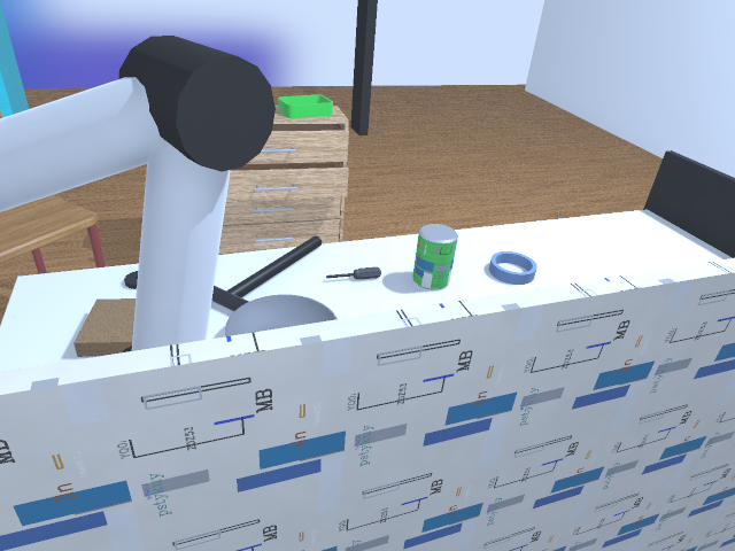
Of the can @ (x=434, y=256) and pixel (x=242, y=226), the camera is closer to the can @ (x=434, y=256).
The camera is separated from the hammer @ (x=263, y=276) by 38.8 inches.
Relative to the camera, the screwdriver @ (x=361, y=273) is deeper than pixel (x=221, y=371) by 27.5 inches.
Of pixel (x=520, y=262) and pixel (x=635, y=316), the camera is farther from pixel (x=520, y=262).
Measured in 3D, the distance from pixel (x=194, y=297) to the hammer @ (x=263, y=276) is 17.7 inches.
